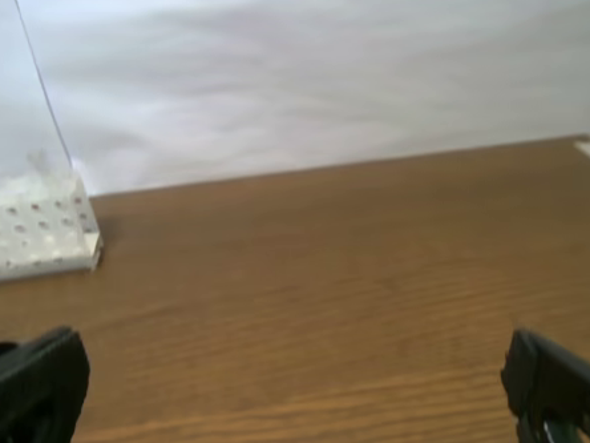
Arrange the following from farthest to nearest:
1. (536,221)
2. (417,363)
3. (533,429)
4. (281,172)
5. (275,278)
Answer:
(281,172)
(536,221)
(275,278)
(417,363)
(533,429)

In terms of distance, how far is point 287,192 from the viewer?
576 millimetres

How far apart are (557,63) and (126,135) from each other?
60.8cm

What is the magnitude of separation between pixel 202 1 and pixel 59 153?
272mm

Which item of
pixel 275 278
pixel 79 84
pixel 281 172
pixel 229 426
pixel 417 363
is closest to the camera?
pixel 229 426

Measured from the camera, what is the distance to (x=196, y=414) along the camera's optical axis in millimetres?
294

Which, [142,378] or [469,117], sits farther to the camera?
[469,117]

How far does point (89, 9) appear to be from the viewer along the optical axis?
19.46 inches

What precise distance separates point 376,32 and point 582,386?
555 millimetres

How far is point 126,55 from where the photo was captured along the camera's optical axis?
526 millimetres

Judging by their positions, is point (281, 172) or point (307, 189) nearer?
point (307, 189)

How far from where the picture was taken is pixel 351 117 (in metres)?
0.609

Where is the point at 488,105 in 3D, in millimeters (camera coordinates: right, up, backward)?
(282, 169, -630)

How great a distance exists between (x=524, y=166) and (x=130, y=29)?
539 mm

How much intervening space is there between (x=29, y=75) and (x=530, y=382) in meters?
0.606

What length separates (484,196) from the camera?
53.2 cm

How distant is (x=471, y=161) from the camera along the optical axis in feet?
2.030

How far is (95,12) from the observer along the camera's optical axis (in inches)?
19.56

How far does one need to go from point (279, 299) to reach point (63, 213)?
0.758 ft

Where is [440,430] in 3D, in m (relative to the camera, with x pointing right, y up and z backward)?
(0.092, -0.132, -0.272)

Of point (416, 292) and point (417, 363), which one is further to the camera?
point (416, 292)

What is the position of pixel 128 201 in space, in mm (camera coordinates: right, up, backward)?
(-224, 27, -583)

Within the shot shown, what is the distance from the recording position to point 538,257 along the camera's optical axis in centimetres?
42.0
